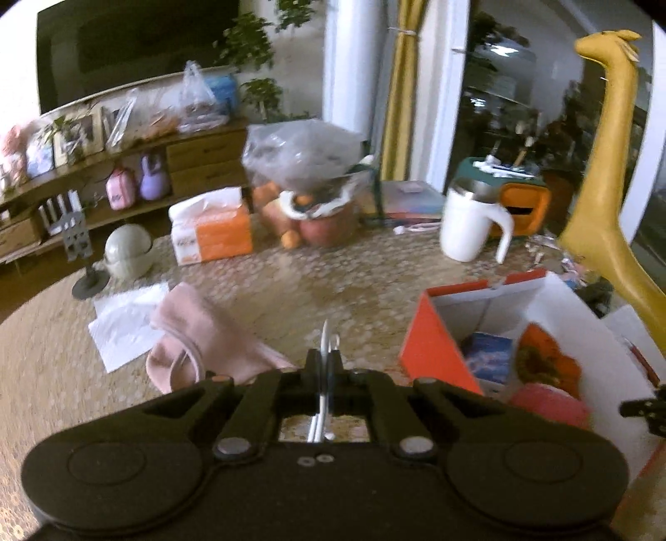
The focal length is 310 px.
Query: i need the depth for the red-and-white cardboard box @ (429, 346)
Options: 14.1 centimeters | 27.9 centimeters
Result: 27.9 centimeters
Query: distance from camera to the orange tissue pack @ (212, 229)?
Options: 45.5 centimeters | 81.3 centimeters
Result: 45.5 centimeters
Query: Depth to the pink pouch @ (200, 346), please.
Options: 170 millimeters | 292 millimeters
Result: 292 millimeters
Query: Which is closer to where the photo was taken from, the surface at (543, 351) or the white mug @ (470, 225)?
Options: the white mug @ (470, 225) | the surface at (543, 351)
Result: the surface at (543, 351)
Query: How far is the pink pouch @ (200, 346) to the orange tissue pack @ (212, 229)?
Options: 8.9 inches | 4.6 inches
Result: 8.9 inches
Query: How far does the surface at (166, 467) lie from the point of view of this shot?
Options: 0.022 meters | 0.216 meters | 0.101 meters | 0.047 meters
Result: 0.047 meters
